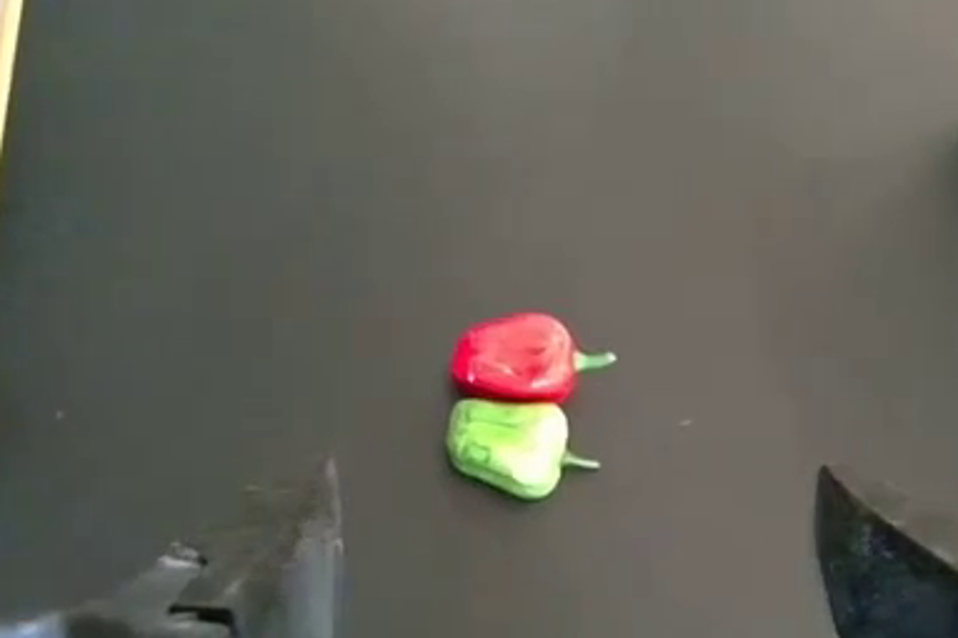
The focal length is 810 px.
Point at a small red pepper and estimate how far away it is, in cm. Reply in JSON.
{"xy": [516, 356], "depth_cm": 25.3}
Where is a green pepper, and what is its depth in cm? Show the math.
Position in the image: (506, 439)
Edges: (447, 445), (572, 453)
Size in pixels = sqrt((572 - 447)^2 + (453 - 445)^2) = 125 px
True size ≈ 3.8 cm
Distance = focal length * true size / size in pixels = 810 * 3.8 / 125 = 24.6 cm
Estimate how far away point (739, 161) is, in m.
0.316
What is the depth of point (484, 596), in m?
0.242
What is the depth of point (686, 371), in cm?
27.7
